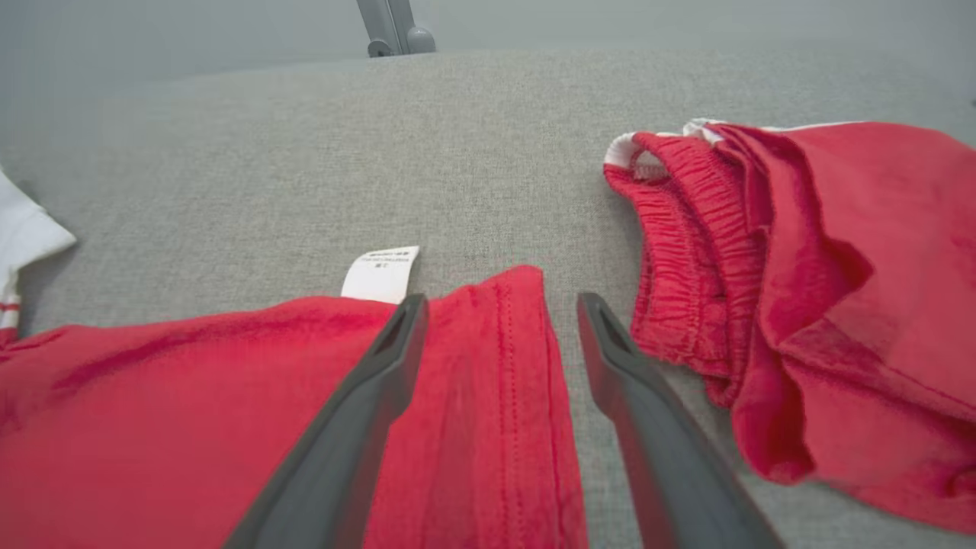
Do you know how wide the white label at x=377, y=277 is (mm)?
About 26 millimetres, judging by the image.
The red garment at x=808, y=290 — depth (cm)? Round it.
Maybe 11 centimetres.
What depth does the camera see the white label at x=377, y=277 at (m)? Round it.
0.16 metres, roughly.
